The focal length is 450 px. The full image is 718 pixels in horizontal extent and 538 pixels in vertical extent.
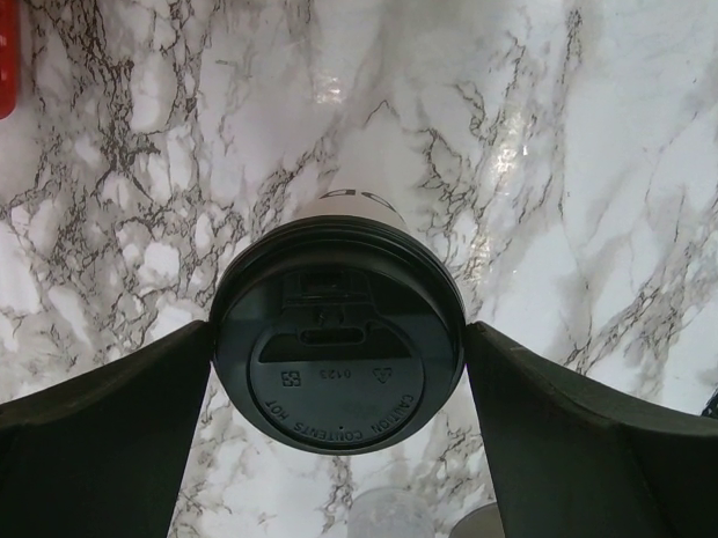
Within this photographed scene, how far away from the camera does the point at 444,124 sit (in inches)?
9.09

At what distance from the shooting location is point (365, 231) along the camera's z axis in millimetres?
138

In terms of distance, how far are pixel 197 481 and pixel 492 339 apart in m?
0.30

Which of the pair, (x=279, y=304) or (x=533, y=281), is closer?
(x=279, y=304)

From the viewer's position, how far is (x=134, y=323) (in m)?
0.28

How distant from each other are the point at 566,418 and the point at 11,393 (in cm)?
36.3

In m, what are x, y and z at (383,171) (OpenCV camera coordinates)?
(0.013, -0.051, 0.241)

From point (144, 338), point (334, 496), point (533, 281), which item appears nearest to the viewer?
point (533, 281)

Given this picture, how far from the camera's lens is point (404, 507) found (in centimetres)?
32.7

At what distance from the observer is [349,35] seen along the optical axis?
21.6cm

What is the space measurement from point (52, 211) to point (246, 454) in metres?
0.20

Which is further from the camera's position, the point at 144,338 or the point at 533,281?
the point at 144,338

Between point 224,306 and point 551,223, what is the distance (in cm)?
18.8

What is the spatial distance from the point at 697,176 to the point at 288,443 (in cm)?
24.5

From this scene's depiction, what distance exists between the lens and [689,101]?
22.4cm

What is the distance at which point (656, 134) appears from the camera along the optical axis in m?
0.23

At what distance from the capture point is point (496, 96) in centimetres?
22.5

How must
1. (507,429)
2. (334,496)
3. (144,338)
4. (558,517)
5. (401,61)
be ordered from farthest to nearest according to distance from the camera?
(334,496) > (144,338) > (401,61) > (507,429) > (558,517)

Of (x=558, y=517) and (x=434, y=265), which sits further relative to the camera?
(x=434, y=265)

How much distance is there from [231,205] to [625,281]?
0.23m

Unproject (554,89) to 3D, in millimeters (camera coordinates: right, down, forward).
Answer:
(96, -88, 223)

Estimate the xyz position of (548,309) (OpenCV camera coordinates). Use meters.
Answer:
(0.114, 0.024, 0.271)

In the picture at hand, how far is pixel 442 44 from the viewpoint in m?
0.22
